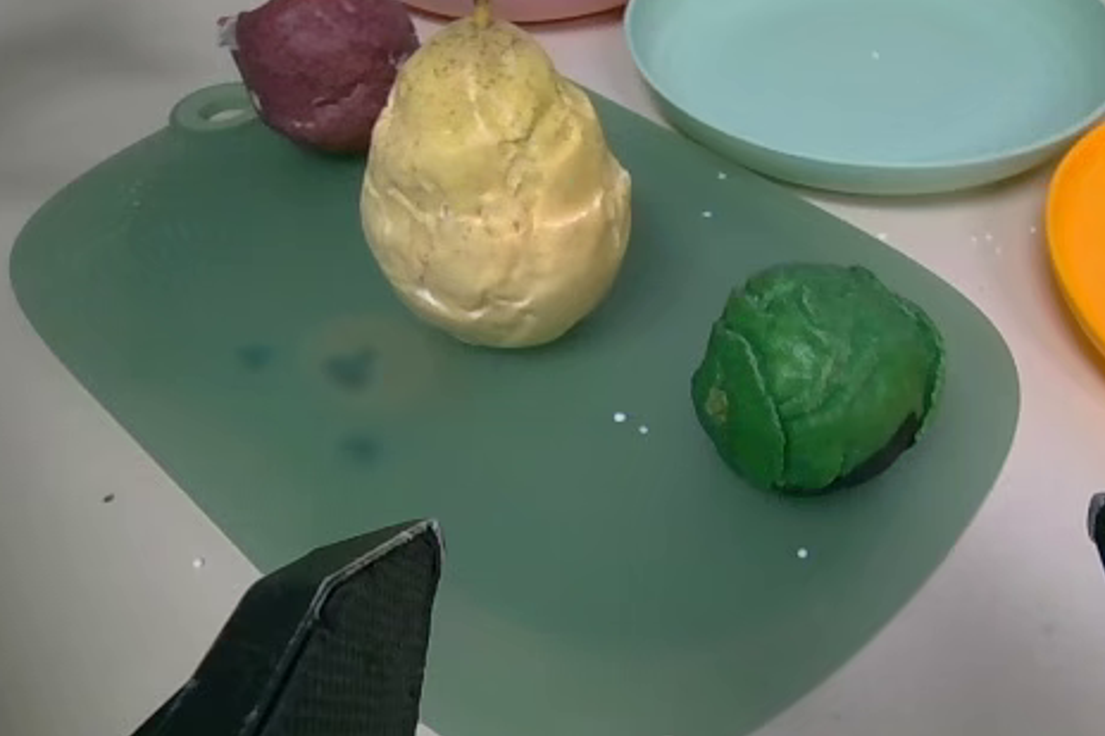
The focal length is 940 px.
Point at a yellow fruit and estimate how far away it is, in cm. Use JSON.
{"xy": [494, 196], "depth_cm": 23.1}
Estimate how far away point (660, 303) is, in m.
0.292
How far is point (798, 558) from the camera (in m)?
0.234
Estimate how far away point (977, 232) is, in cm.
31.3
